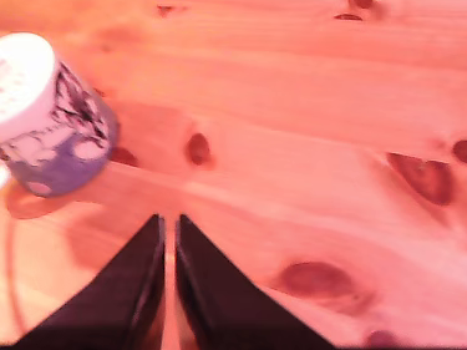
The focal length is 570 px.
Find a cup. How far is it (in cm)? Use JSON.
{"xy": [20, 101], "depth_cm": 33.2}
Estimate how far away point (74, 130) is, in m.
0.356
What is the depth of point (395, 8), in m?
0.376
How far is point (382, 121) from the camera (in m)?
0.333
